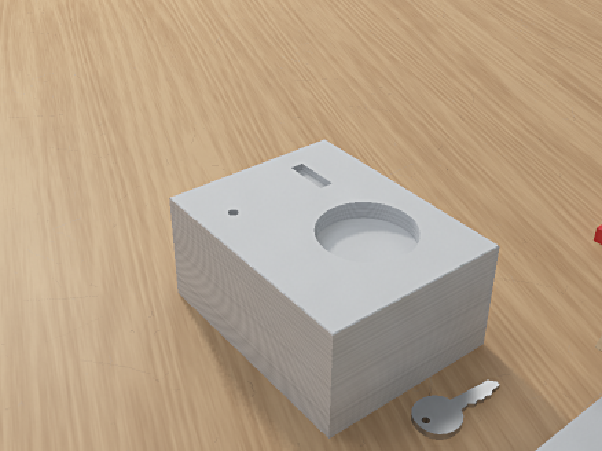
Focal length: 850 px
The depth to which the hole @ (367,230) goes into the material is 1 centimeter.
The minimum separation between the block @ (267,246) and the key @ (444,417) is 1 centimeter.
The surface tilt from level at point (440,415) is 0 deg.
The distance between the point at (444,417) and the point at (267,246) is 11 centimeters.
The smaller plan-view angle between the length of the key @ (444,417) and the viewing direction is 48 deg.
